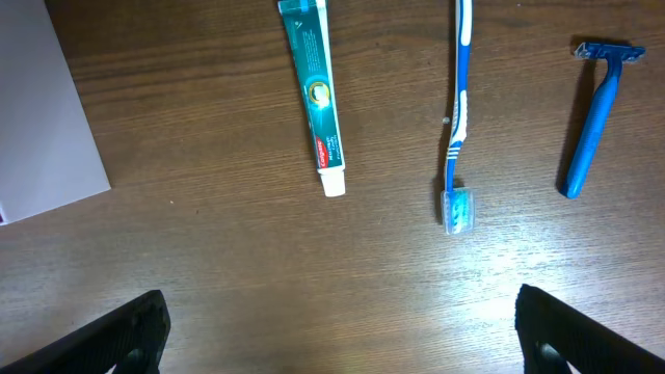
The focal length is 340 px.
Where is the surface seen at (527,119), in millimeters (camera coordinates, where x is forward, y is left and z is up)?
(260, -154, 51)

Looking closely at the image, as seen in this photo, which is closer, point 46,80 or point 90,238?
point 46,80

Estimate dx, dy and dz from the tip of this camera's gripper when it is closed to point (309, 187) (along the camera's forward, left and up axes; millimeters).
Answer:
(185, 17, 33)

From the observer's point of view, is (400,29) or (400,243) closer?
(400,29)

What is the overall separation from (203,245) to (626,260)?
36.2 centimetres

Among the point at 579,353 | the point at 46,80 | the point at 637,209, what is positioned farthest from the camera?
the point at 637,209

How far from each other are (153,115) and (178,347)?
0.713 feet

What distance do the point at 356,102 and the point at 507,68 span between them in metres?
0.116

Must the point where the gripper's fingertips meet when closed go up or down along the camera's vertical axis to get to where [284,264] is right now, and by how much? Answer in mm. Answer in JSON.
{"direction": "down", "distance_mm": 34}

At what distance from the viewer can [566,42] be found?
0.247 m

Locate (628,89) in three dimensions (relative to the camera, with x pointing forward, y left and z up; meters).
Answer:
(0.252, -0.225, 0.072)

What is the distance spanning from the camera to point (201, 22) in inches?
10.03

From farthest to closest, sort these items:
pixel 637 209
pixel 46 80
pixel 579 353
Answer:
pixel 637 209 → pixel 46 80 → pixel 579 353

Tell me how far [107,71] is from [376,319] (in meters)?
0.307

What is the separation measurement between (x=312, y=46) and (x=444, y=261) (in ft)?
0.671

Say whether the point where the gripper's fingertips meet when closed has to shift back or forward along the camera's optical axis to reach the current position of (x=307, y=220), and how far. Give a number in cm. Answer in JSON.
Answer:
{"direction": "forward", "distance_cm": 19.1}

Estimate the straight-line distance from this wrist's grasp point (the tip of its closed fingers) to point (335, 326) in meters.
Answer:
0.233

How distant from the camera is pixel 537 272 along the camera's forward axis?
28.8 centimetres

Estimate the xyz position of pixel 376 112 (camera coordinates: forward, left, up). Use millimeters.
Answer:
(264, -37, 57)

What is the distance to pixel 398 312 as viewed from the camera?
302 mm

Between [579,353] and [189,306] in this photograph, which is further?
[189,306]

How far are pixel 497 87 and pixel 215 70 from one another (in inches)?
8.56

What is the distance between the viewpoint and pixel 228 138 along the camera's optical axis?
273 millimetres

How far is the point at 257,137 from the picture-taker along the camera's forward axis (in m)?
0.272

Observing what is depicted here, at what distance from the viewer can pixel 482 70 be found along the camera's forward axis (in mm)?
254

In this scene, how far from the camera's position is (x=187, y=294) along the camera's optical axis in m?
0.307

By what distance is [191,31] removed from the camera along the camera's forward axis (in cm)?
25.6
